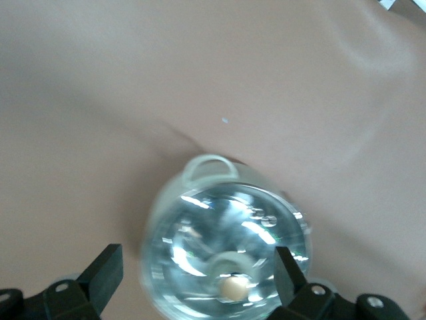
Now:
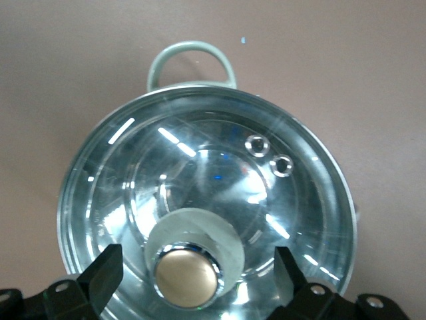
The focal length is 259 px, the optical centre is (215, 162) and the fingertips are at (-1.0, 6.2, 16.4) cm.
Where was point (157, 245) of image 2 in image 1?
[212, 276]
